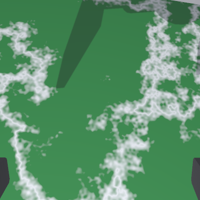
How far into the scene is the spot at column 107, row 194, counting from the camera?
201 mm
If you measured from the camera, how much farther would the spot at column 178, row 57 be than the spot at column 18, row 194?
55 mm
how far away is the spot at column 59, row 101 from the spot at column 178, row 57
121 mm
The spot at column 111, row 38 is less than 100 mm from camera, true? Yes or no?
No
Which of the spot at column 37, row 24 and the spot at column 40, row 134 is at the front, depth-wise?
The spot at column 40, row 134
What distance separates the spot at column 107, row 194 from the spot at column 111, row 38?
146 mm
